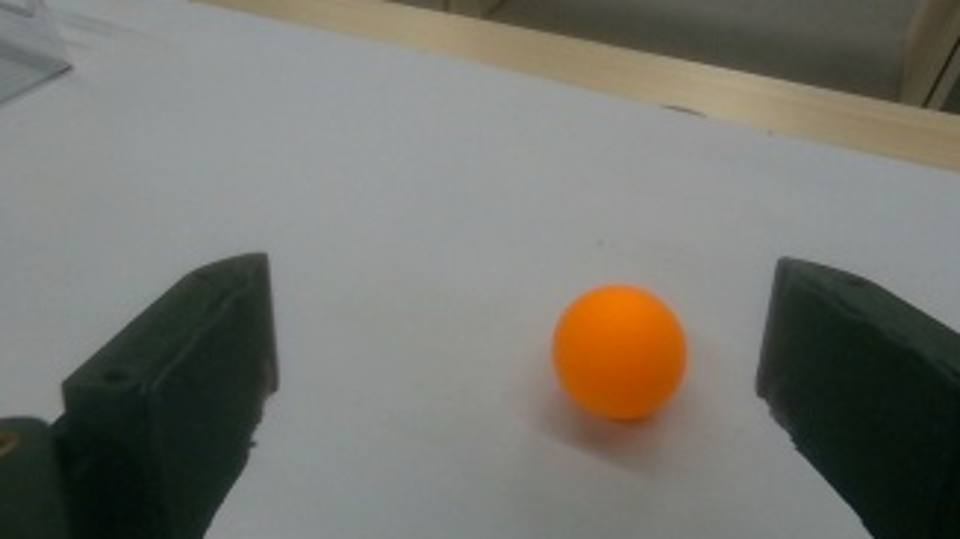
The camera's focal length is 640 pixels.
estimated depth of the orange ball at 622,351 (centimeters) = 18.4
gripper opening for the orange ball at 622,351 (centimeters) = 3.7
